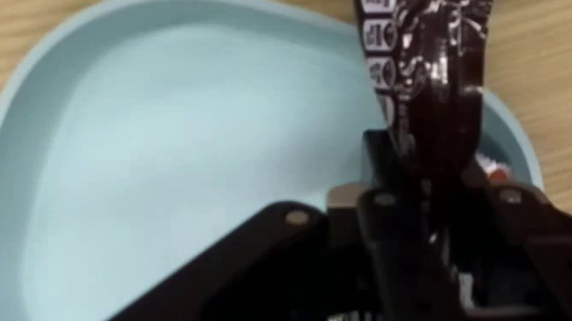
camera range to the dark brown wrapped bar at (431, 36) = 14 centimetres.
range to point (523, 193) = 13 centimetres.
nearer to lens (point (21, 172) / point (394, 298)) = Point (394, 298).
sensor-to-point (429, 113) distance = 14 centimetres.
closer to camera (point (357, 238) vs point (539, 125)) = Point (357, 238).
